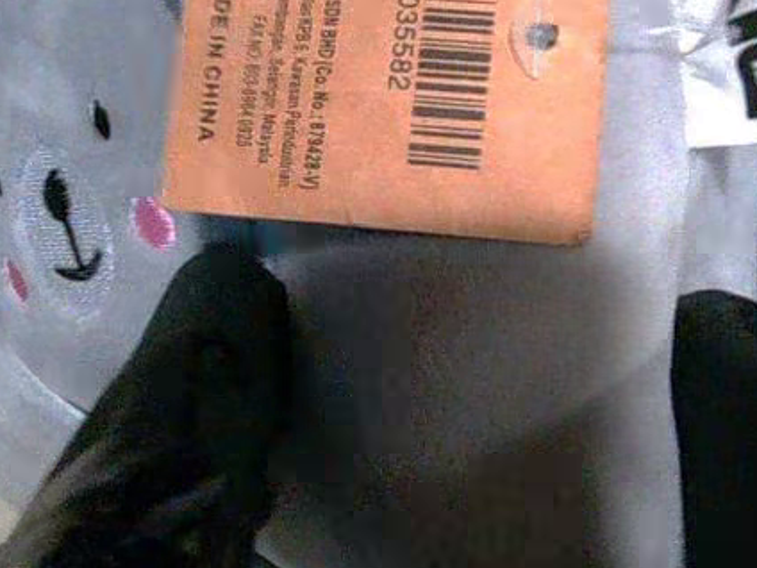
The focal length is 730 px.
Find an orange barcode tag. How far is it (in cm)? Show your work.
Position in the image: (406, 45)
Endpoints: (183, 23), (605, 54)
Apparent span = √((605 − 183)² + (54 − 23)²) = 423 px
Actual span ≈ 4.9 cm
Depth = focal length × actual span ÷ apparent span = 730 × 4.9 ÷ 423 = 8.5 cm
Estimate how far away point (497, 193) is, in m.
0.079
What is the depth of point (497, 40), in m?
0.078
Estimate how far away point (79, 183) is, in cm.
10.7
